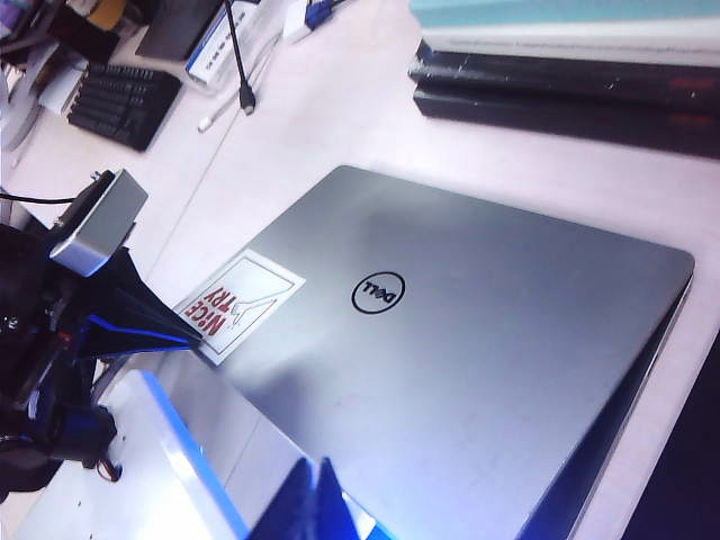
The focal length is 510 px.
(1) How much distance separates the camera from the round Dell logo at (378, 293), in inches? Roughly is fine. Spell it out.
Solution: Fifteen inches.
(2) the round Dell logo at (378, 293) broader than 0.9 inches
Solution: Yes.
